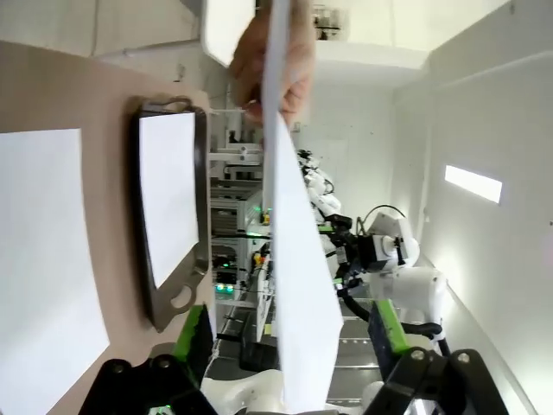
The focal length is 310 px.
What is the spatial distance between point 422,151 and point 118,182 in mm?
3843

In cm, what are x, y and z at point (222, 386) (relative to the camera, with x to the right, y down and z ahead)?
(-14.5, 48.1, 75.5)

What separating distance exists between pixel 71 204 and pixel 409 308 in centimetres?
63.9

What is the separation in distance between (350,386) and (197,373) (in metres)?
4.20

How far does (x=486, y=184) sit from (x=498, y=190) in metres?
0.21

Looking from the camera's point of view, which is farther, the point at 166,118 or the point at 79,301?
the point at 166,118

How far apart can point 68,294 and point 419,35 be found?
510.7 cm

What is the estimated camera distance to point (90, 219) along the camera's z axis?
0.34 meters

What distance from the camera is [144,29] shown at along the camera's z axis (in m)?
1.73

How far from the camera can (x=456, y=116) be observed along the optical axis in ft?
8.64

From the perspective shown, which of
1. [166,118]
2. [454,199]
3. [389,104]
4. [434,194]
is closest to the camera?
[166,118]

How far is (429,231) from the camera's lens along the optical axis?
3.30 m

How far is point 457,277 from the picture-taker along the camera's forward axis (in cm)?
259.4

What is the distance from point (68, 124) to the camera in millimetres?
288

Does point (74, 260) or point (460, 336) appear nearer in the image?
point (74, 260)

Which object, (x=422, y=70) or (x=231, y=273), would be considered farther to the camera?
(x=422, y=70)

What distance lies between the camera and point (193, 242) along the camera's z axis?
69.0 centimetres

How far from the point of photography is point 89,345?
333 millimetres

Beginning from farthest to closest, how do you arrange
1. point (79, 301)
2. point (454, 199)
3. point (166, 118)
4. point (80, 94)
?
point (454, 199)
point (166, 118)
point (79, 301)
point (80, 94)

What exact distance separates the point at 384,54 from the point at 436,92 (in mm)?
775

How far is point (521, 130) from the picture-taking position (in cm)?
166.1

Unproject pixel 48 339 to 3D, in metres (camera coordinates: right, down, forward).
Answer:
(-0.250, 0.142, 0.259)

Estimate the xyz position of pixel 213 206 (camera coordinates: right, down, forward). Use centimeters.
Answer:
(-42.5, -3.0, 213.1)
